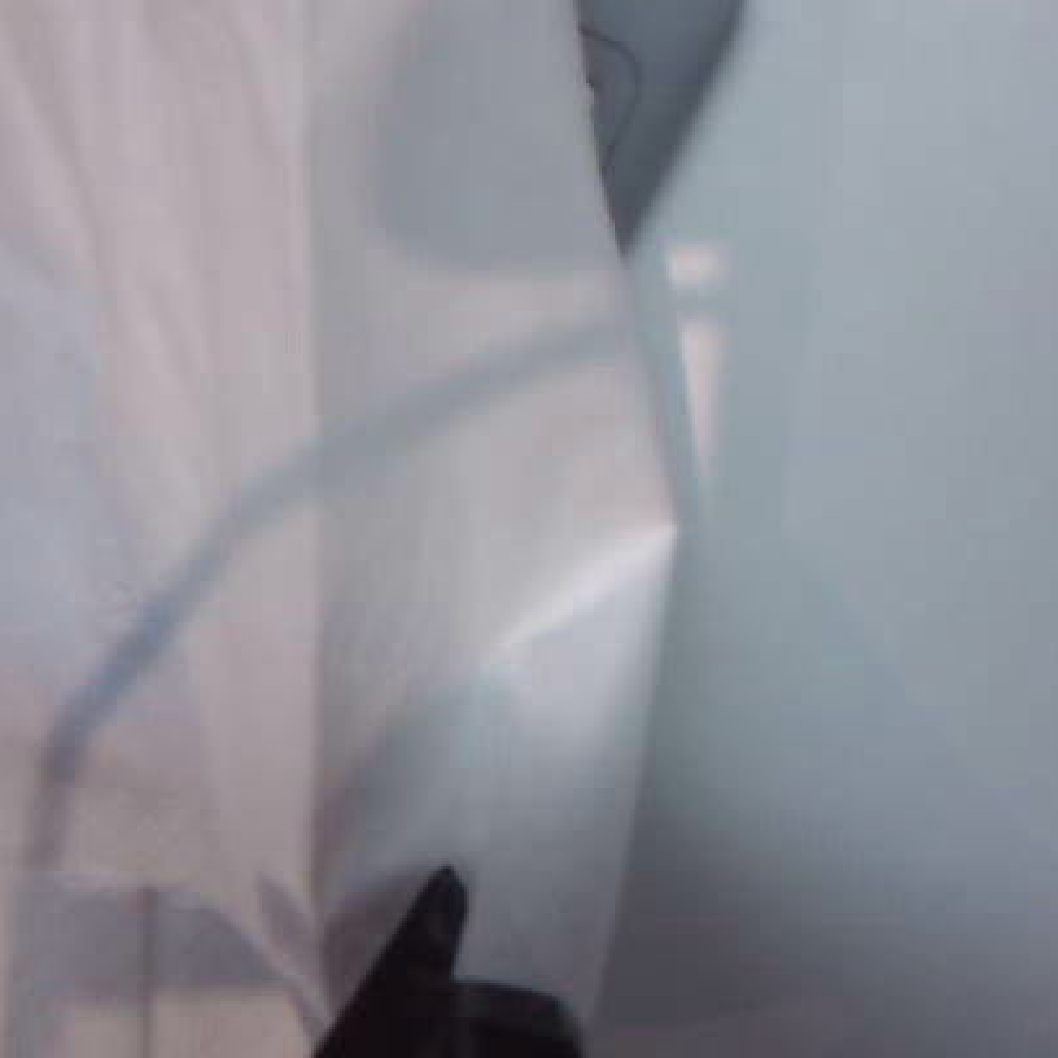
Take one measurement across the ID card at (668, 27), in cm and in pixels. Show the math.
Real span ≈ 1.6 cm
Edges: (584, 41), (740, 17)
Span in pixels = √((740 - 584)² + (41 - 17)²) = 158 px
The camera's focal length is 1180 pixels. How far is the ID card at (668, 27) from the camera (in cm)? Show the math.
Distance from the camera = focal length × real span / span in pixels = 1180 × 1.6 / 158 = 11.9 cm
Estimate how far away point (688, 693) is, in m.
0.130
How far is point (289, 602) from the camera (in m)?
0.124
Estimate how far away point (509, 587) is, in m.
0.125
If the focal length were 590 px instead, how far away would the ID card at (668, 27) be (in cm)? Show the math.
Distance from the camera = focal length × real span / span in pixels = 590 × 1.6 / 158 = 6.0 cm
